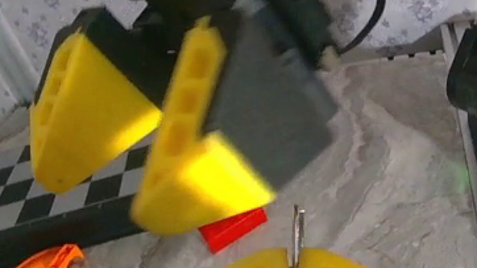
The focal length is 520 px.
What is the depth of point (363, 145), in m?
0.579
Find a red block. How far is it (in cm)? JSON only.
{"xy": [220, 234], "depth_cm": 49.8}
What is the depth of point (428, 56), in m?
0.697
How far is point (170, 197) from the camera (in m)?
0.151
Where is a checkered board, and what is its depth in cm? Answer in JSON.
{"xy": [7, 218], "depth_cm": 56.4}
